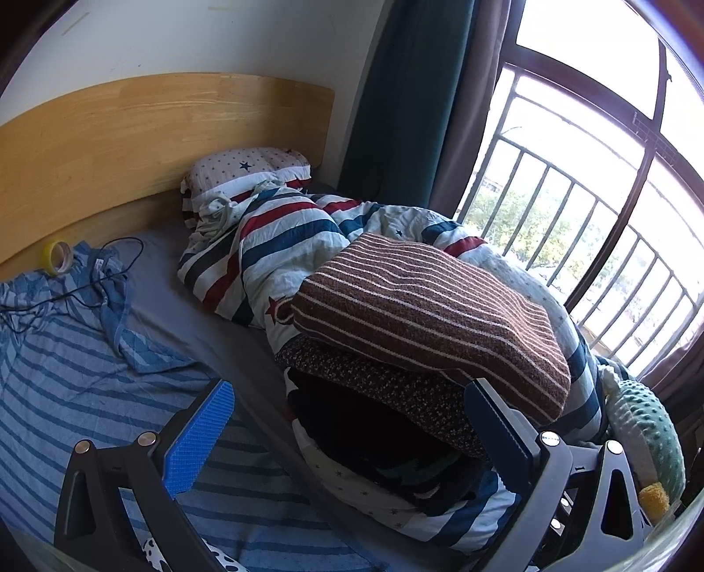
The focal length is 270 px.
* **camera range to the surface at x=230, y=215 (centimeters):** 50.6
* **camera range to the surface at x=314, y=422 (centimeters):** 27.4
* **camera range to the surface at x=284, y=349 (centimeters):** 28.3
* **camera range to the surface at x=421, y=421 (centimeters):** 21.3
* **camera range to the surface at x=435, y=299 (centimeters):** 22.1
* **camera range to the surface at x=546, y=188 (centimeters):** 83.5
